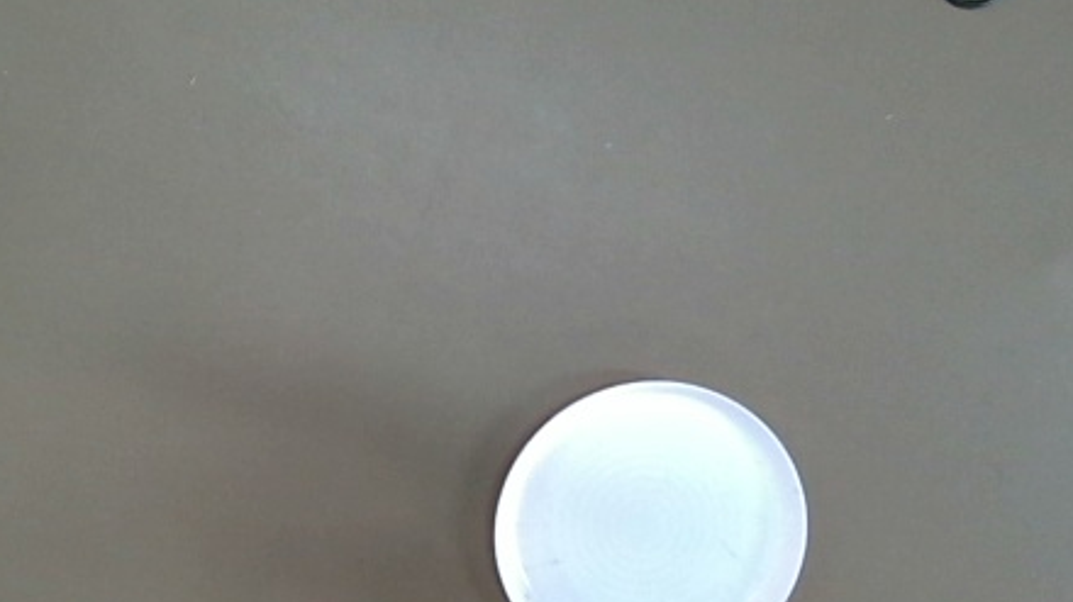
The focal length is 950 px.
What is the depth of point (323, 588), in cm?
58.8
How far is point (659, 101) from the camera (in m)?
0.535
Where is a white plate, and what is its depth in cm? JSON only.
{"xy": [652, 510], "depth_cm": 56.5}
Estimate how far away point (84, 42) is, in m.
0.536
